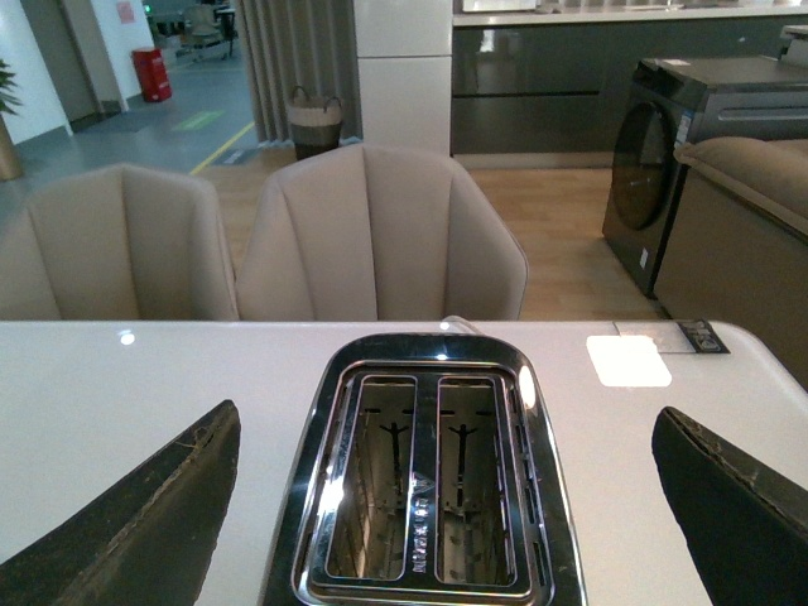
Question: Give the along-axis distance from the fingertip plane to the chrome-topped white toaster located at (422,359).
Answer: 21.0 centimetres

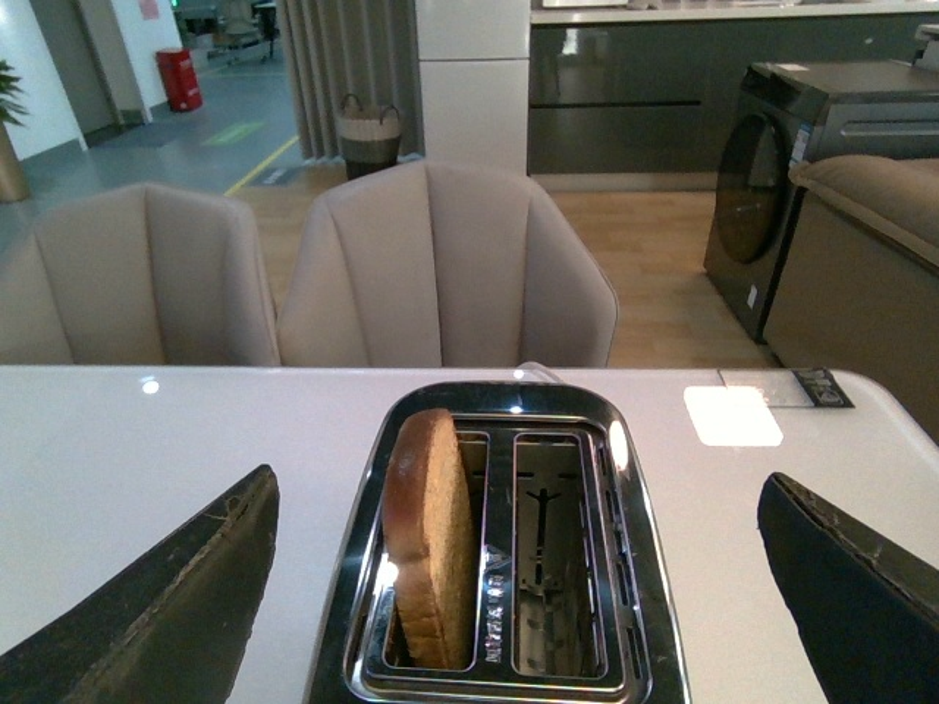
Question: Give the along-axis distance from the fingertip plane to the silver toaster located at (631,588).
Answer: 9.2 centimetres

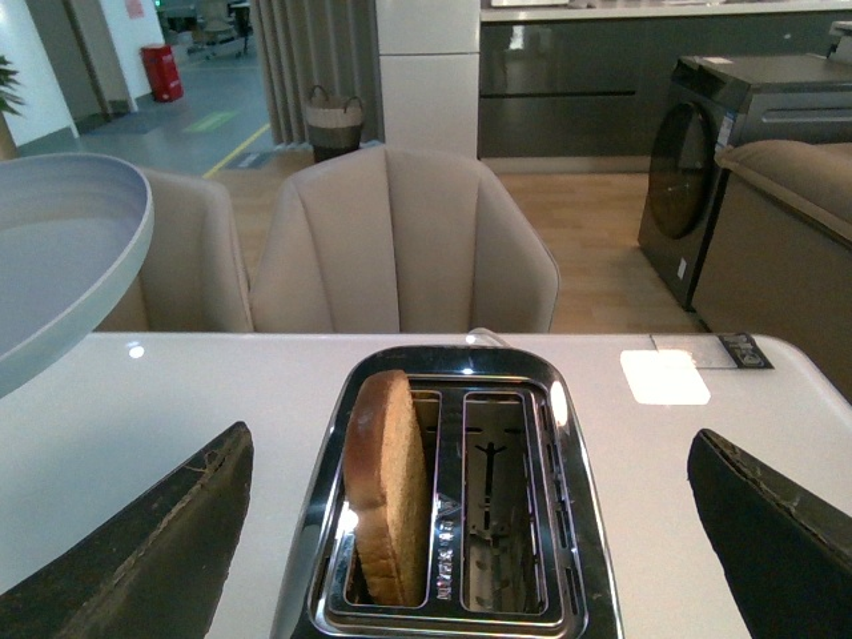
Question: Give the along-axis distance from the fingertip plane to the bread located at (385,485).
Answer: 9.7 centimetres

